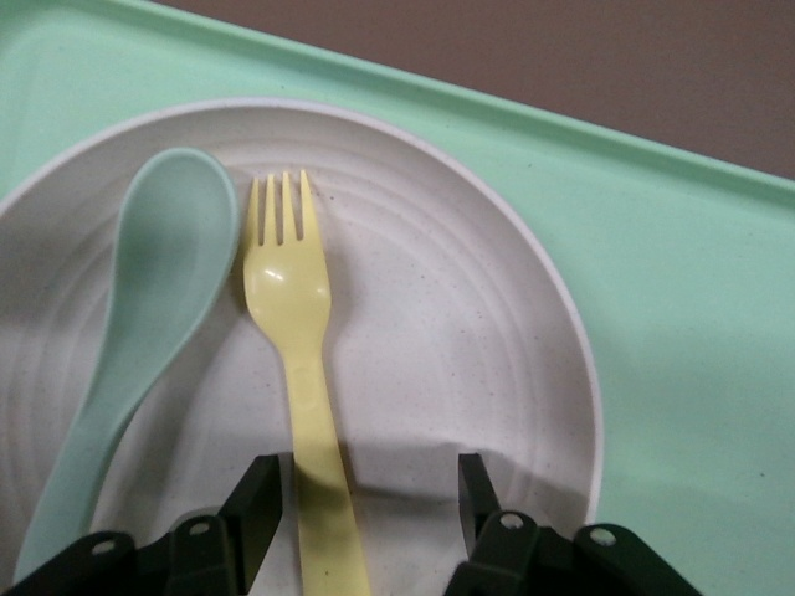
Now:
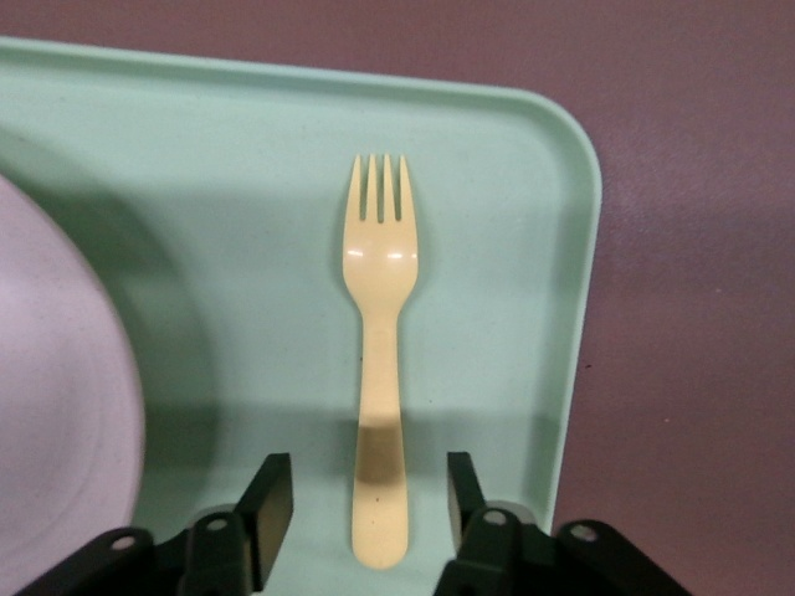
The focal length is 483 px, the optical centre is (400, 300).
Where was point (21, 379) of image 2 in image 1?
[421, 436]
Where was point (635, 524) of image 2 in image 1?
out of view
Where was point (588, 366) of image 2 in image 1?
out of view
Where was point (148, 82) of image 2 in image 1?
[617, 167]
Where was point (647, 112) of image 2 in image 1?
out of view
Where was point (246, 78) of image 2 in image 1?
[715, 181]
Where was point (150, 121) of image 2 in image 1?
[610, 202]
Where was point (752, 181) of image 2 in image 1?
out of view
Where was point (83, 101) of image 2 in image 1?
[553, 172]
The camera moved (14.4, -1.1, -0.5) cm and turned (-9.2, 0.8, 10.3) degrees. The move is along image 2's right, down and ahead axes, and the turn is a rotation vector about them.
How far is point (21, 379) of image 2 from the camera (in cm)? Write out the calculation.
Match in image 1: (421, 436)
Lens distortion: small
With the camera's turn undone = (421, 436) rotated by (9.2, -0.8, -10.3) degrees = (430, 350)
Shift in x = 430 - 21 = 409 px
Pixels from centre = 430 - 400 = 30 px
Depth = (focal length * move right - pixels from centre * move ahead) / shift = (483 * 14.4 - 30 * (-0.5)) / 409 = (6955.2 - (-15)) / 409 = 6970.2 / 409 = 17.0 cm
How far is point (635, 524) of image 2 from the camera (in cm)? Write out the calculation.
Match in image 1: out of view, so can't triangulate
Depth by eye: about 19.8 cm
